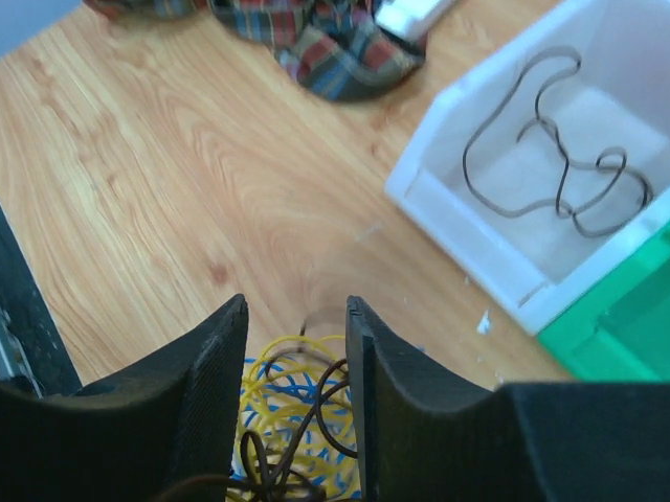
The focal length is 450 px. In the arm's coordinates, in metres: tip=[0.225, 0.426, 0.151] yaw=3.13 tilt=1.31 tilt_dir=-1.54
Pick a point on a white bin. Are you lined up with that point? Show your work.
White bin: at (661, 98)
Spot straight below the gripper: (342, 375)
Gap right in the image ≈ 0.205 m
Gap up in the image ≈ 0.157 m
Image right, in the arm's axes = (cos(yaw), sin(yaw)) = (cos(3.13), sin(3.13)) = (-1.000, 0.012)
Image up, in the arm's axes = (-sin(yaw), cos(yaw)) = (-0.012, -1.000)
Move = gap right × image right + gap up × image up = 0.205 × (-1.000, 0.012) + 0.157 × (-0.012, -1.000) = (-0.207, -0.155) m
Goal = tip + move = (0.225, 0.426) + (-0.207, -0.155) = (0.018, 0.271) m
Length of the move = √((-0.207)² + (-0.155)²) = 0.259 m
Lined up (within 0.02 m)? 0.259 ≥ 0.02, so no
